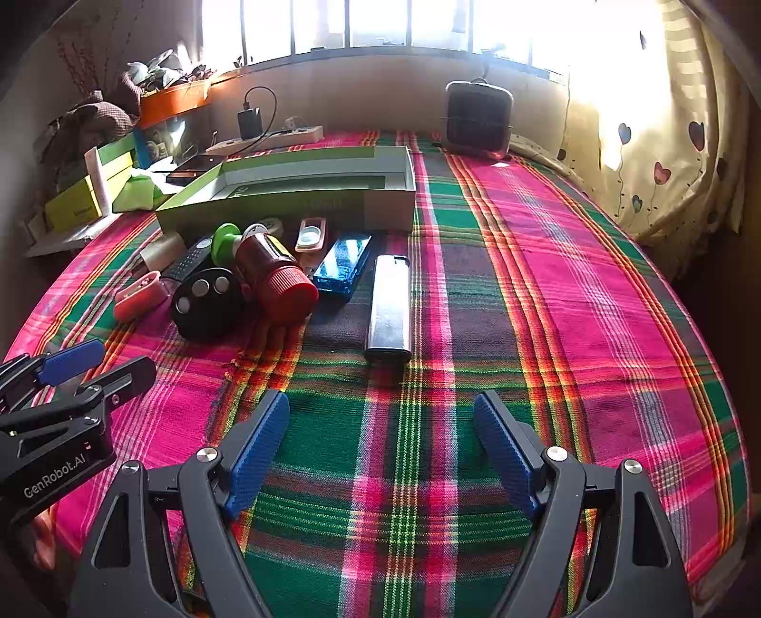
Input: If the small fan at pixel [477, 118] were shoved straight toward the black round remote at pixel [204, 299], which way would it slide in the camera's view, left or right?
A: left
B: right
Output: A
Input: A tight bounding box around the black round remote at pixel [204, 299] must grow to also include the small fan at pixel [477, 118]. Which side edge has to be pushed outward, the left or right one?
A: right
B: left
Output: A
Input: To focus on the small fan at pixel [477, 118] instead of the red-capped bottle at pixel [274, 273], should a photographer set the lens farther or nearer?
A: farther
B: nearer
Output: A
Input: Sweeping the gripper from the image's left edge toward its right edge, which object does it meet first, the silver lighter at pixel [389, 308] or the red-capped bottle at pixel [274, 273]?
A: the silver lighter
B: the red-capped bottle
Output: B
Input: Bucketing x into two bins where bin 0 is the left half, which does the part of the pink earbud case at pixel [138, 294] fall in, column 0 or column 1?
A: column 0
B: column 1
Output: A
